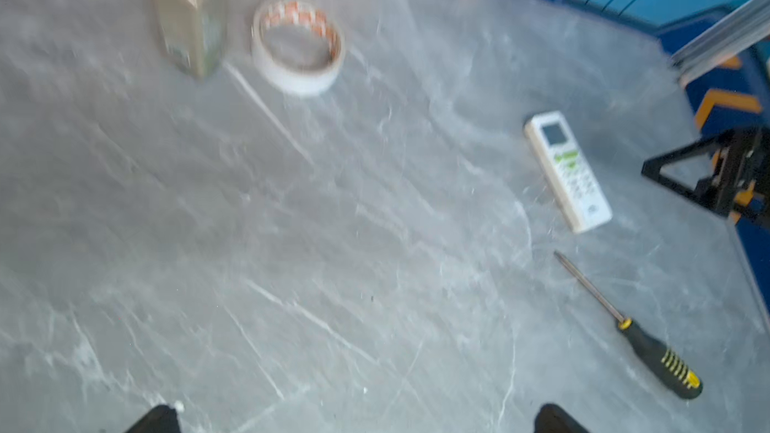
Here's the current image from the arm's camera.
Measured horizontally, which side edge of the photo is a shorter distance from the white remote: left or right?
right
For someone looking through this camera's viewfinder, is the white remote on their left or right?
right
